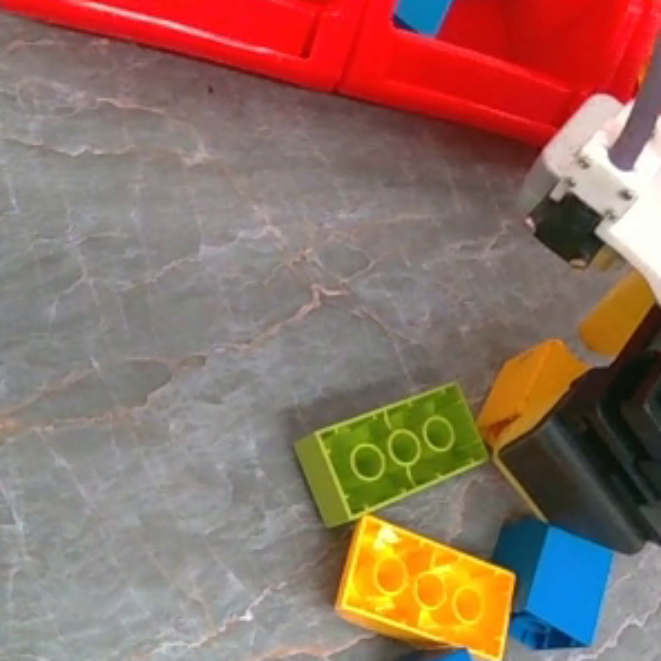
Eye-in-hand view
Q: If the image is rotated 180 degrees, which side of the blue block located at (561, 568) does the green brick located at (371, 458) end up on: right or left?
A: Right
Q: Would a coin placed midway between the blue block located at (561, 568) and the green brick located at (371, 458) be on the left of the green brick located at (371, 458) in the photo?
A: No
